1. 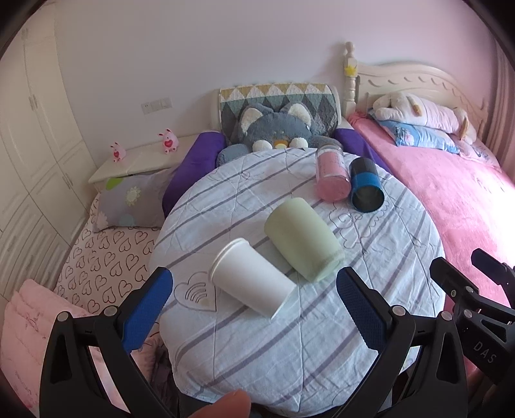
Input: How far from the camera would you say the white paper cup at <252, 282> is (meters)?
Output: ~0.213 meters
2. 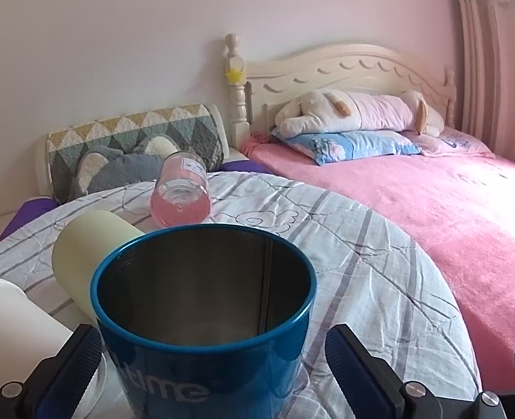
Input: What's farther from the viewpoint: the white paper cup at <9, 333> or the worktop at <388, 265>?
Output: the worktop
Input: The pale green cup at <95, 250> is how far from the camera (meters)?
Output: ~0.177 meters
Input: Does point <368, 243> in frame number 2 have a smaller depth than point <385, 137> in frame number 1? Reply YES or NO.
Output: YES
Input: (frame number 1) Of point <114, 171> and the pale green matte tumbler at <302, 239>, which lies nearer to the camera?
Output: the pale green matte tumbler at <302, 239>
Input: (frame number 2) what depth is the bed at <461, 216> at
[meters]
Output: ~0.701 meters
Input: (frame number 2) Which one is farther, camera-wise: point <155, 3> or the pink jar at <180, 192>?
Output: point <155, 3>
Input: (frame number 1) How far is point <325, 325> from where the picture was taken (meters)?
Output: ~0.208 meters
